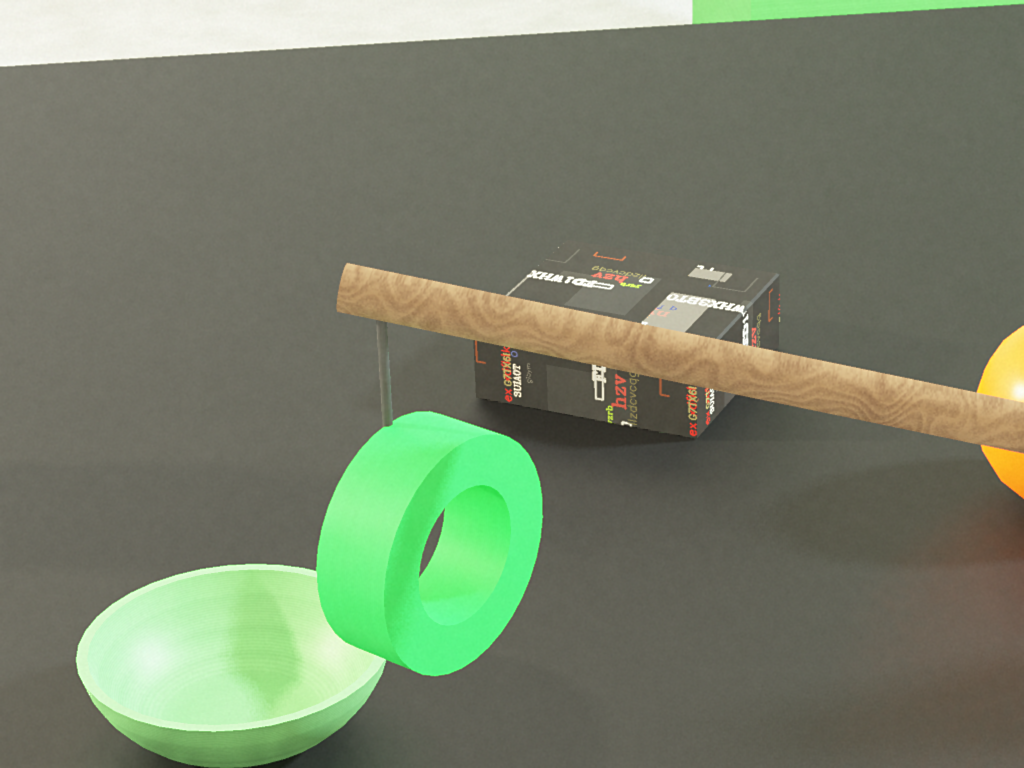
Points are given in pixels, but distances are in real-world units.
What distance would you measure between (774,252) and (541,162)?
0.13 meters

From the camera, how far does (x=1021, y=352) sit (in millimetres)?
870

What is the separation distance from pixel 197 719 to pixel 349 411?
0.20 meters

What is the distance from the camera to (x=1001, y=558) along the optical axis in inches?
34.17

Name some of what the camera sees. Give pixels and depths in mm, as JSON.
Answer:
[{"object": "bowl", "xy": [225, 666], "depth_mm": 818}, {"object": "box", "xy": [637, 299], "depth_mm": 977}]

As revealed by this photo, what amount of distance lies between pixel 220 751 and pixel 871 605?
0.686ft

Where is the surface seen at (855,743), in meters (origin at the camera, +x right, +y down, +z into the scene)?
(0.095, 0.099, 0.781)

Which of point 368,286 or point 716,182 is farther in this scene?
point 716,182

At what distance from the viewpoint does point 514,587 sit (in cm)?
63.5

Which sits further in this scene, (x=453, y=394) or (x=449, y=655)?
(x=453, y=394)

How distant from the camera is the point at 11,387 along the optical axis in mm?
998

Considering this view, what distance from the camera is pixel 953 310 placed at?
1.03 m

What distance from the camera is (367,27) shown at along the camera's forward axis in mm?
3254

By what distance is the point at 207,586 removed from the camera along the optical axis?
2.700 feet

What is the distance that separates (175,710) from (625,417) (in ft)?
0.72

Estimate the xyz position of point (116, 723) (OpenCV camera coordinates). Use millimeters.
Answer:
(-107, 92, 765)

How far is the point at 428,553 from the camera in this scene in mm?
883

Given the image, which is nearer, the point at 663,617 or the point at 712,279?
the point at 663,617
